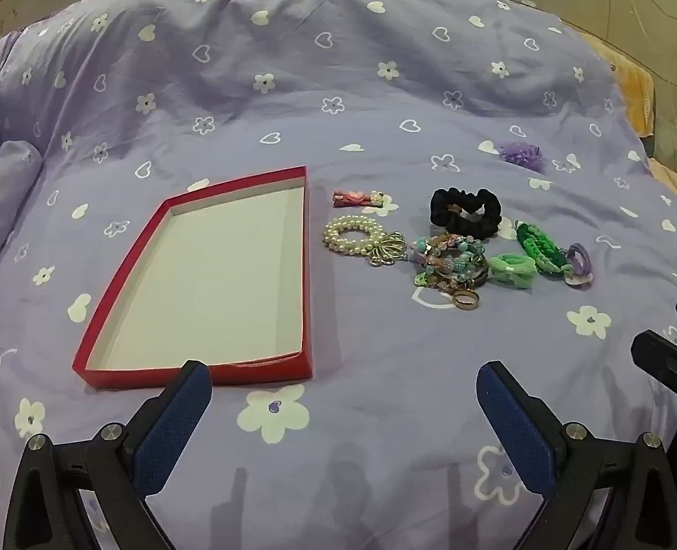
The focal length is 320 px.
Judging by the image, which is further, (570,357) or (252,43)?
(252,43)

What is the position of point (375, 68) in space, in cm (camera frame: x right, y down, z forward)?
(7.2, -41.3, 53.3)

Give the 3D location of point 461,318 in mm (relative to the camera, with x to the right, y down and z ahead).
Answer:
(92, 33, 224)

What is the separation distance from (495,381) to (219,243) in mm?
320

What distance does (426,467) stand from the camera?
137mm

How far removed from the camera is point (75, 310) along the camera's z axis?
26.7 centimetres

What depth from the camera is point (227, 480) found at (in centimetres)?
13.6

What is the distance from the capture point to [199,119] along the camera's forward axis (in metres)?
0.503

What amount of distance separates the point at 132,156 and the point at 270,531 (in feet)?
2.036

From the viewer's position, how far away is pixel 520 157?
1.346 feet

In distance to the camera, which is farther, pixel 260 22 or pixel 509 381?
pixel 260 22

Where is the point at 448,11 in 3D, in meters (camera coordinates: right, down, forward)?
(0.240, -0.585, 0.490)

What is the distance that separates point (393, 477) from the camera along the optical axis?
135 millimetres

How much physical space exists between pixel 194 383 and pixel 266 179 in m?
0.349

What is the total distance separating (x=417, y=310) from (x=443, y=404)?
0.085m

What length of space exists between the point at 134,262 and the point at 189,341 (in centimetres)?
15.1

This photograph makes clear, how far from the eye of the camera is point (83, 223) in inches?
15.46

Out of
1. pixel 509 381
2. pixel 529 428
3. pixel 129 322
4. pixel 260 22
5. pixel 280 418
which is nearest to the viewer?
pixel 529 428

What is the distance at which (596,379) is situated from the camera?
0.159 m

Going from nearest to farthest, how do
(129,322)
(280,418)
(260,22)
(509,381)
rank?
(509,381) < (280,418) < (129,322) < (260,22)

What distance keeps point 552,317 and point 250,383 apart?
0.230 m

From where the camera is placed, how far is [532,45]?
1.597ft

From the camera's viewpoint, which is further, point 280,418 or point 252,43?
point 252,43
